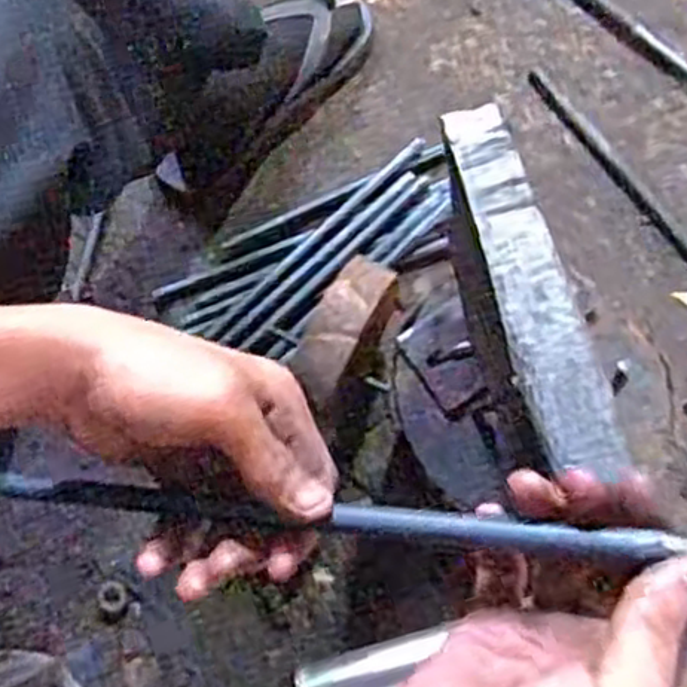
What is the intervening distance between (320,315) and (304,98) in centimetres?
30.0

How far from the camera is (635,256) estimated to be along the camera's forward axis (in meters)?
0.956

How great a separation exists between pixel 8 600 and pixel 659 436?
21.68 inches

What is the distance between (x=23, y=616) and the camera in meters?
0.843

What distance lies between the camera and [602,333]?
721 millimetres

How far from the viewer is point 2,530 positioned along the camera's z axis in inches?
33.28

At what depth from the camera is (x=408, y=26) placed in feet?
3.260

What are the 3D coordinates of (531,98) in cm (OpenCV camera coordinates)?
(18.9, -24.9, 97.6)

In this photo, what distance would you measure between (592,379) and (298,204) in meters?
0.448

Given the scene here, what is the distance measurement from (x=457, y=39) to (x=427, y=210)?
21.1 centimetres

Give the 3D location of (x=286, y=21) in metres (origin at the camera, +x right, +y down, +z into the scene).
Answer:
(-0.056, -0.314, 0.911)

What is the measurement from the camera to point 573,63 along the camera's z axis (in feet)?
3.227

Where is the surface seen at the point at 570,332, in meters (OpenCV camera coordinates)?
(0.123, -0.008, 0.545)

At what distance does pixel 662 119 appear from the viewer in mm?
974

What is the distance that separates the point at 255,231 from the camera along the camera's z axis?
91.5cm

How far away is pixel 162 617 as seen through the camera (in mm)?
862
